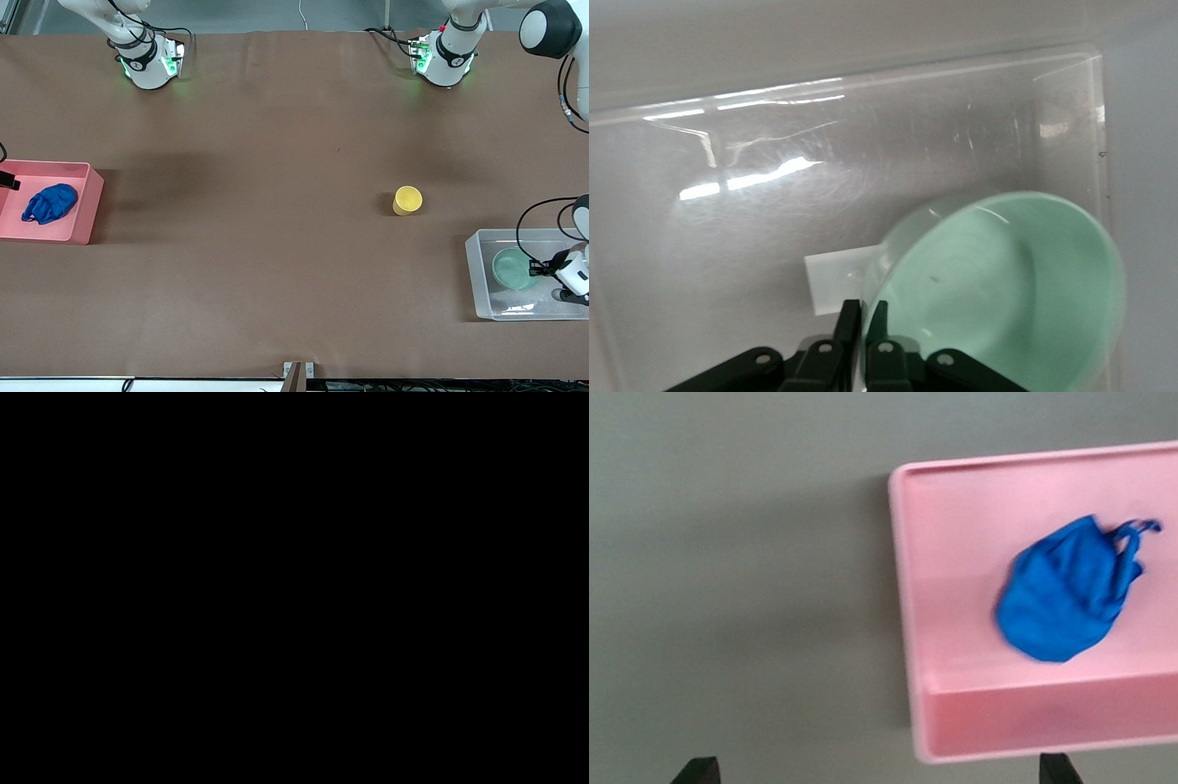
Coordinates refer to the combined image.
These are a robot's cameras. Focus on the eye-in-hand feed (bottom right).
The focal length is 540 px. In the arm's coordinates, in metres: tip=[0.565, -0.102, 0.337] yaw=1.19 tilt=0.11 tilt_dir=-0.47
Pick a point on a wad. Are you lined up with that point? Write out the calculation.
Wad: at (1067, 588)
Where the gripper would land: (901, 573)
Error right in the picture ~ 0.146 m
Error up in the picture ~ -0.032 m
Picture right, in the arm's axes = (cos(yaw), sin(yaw)) = (cos(1.19), sin(1.19)) = (0.372, 0.928)
Picture up, in the arm's axes = (-sin(yaw), cos(yaw)) = (-0.928, 0.372)
Move = error right * picture right + error up * picture up = 0.146 * (0.372, 0.928) + (-0.032) * (-0.928, 0.372) = (0.084, 0.124) m
New position = tip + move = (0.565, -0.102) + (0.084, 0.124) = (0.649, 0.022) m
Distance to move = sqrt(0.084**2 + 0.124**2) = 0.150 m
Lined up (within 0.02 m)? 0.150 >= 0.02, so no
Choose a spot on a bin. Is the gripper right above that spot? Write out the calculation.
Bin: at (908, 610)
Where the gripper would land: (901, 573)
Error right in the picture ~ 0.006 m
Error up in the picture ~ -0.030 m
Picture right, in the arm's axes = (cos(yaw), sin(yaw)) = (cos(1.19), sin(1.19)) = (0.372, 0.928)
Picture up, in the arm's axes = (-sin(yaw), cos(yaw)) = (-0.928, 0.372)
Move = error right * picture right + error up * picture up = 0.006 * (0.372, 0.928) + (-0.030) * (-0.928, 0.372) = (0.030, -0.006) m
New position = tip + move = (0.565, -0.102) + (0.030, -0.006) = (0.595, -0.108) m
Distance to move = sqrt(0.030**2 + (-0.006)**2) = 0.031 m
Lined up (within 0.02 m)? 0.031 >= 0.02, so no
